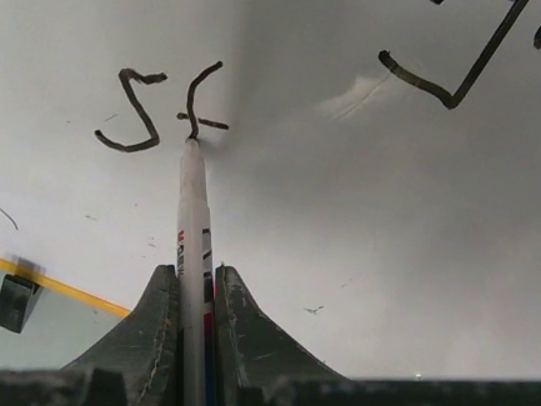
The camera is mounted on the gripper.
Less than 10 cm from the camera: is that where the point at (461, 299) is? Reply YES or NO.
NO
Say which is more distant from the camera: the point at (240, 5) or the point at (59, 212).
the point at (59, 212)
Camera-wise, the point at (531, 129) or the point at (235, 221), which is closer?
the point at (531, 129)
